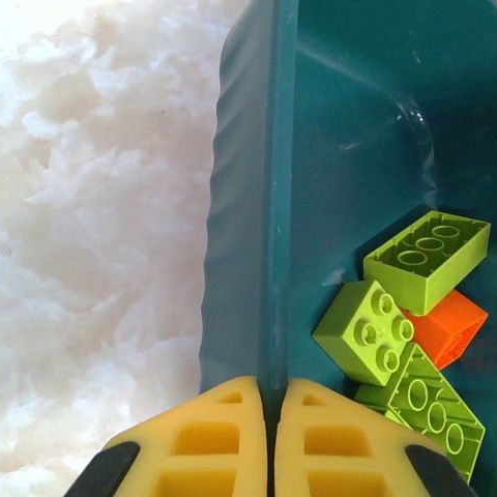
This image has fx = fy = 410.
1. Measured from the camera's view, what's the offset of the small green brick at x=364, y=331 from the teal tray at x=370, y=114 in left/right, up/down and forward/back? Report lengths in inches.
left: 0.6 inches / down: 4.1 inches / back: 1.9 inches
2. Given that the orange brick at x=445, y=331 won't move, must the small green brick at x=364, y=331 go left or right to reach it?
right
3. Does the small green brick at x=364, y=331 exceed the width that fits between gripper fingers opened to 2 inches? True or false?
false
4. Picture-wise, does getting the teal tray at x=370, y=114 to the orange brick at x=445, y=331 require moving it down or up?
down
